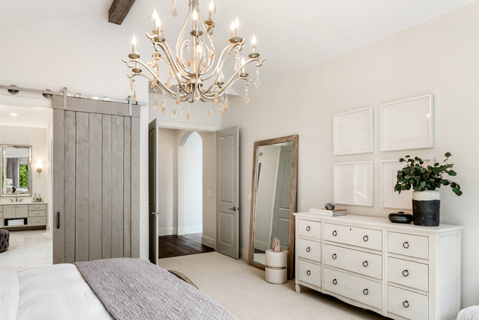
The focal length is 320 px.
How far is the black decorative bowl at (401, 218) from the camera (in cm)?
275.2
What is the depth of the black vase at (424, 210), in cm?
254.1
